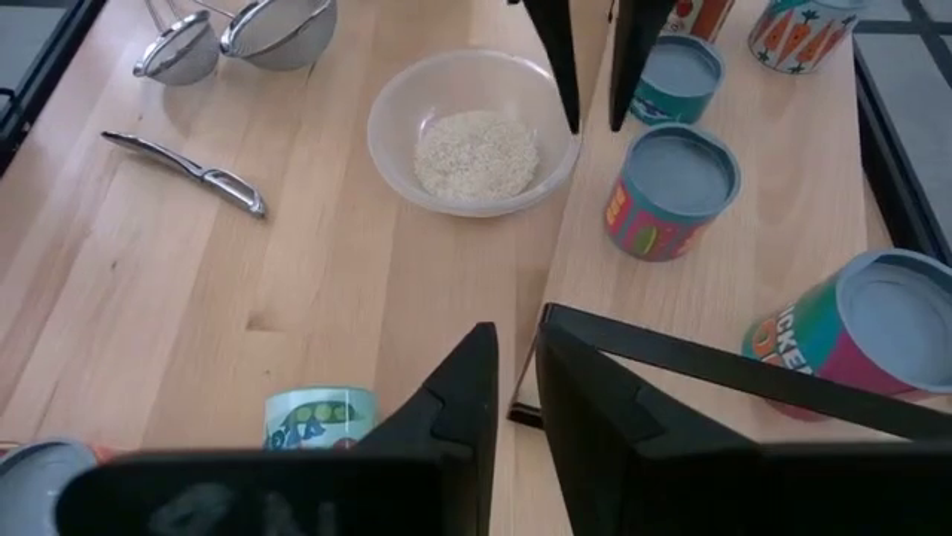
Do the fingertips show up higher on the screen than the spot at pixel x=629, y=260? No.
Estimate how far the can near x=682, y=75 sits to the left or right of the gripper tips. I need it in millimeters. Should be 136 mm right.
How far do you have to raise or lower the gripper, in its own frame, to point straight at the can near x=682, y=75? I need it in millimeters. You'd move 64 mm up.
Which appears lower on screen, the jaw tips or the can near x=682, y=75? In the photo, the jaw tips appear lower than the can near x=682, y=75.
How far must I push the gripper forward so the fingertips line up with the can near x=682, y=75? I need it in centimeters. Looks like 27.4 cm.
